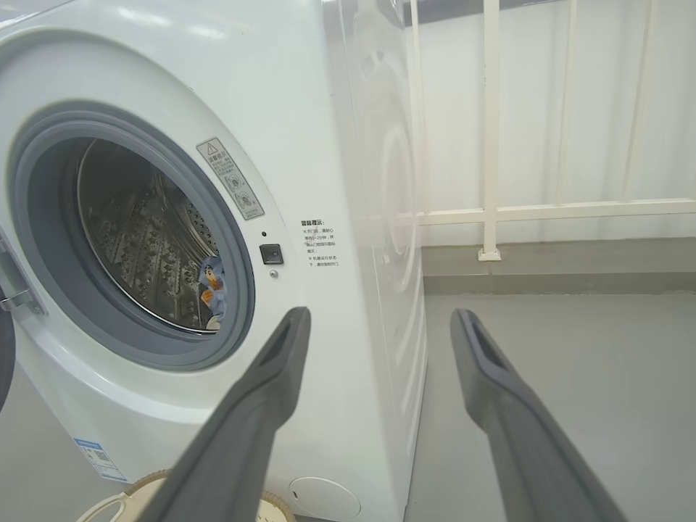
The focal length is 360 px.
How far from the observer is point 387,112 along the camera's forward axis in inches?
17.26

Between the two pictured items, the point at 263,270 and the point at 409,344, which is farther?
the point at 409,344

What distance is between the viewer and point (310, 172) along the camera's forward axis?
0.304m

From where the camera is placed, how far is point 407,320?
1.819 ft

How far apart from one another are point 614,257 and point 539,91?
0.558 meters

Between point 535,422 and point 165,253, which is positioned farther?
point 165,253

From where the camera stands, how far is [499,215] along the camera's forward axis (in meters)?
1.145

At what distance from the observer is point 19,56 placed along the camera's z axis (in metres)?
0.355

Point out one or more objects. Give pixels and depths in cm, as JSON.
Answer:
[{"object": "white railing", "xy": [594, 211], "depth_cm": 104.9}]

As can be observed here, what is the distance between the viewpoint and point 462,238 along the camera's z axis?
128.3cm

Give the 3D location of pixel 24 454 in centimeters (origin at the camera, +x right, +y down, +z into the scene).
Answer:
(-74.1, 44.1, 79.5)

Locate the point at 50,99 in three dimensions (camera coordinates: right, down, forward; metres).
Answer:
(-0.295, -0.160, 0.373)

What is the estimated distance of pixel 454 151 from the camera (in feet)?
3.761

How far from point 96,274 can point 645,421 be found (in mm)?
970

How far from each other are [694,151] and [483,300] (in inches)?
28.80

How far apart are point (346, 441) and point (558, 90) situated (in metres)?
1.109

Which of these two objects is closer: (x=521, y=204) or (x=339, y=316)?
(x=339, y=316)

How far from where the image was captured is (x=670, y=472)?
1.624 feet
